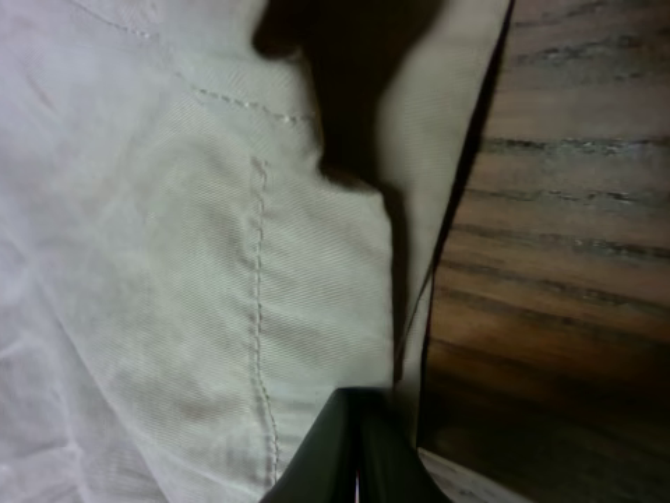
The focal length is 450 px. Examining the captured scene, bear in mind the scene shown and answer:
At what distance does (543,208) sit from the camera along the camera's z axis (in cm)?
6.4

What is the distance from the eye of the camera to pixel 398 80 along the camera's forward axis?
2.85 inches

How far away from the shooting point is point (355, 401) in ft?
0.285

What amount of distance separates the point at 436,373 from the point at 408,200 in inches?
1.32

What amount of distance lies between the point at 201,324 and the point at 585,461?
8.5 cm

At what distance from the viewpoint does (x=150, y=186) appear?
0.112 metres

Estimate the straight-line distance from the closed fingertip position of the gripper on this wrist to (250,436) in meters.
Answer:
0.030

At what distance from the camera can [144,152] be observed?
111 millimetres

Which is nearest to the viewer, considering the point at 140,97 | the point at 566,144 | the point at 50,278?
the point at 566,144

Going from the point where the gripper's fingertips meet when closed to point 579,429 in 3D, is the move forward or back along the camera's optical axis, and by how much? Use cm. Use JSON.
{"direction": "back", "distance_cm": 2.5}

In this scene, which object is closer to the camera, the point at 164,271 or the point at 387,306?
the point at 387,306

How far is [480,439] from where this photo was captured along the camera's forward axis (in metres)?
0.083

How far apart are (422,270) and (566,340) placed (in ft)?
0.083

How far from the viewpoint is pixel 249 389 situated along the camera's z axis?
106 mm

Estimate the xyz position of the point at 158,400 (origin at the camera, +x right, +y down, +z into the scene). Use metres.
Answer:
(-0.048, 0.040, 0.125)

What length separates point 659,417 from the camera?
62mm

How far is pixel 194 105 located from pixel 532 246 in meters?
0.074

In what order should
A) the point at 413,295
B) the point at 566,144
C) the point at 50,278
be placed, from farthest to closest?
the point at 50,278 → the point at 413,295 → the point at 566,144

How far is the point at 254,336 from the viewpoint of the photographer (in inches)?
3.93

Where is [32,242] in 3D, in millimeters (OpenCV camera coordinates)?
(-100, -3, 154)

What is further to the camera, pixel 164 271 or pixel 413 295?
pixel 164 271

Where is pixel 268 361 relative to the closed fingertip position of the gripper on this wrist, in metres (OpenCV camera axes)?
(-0.019, -0.011, 0.005)

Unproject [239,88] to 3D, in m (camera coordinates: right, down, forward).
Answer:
(-0.018, -0.030, 0.085)

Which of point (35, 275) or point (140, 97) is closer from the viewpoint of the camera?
point (140, 97)

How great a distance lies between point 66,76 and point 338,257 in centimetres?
9.6

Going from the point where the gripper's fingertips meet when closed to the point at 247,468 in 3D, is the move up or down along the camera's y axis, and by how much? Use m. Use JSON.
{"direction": "down", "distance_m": 0.018}

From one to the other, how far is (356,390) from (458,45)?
0.065 metres
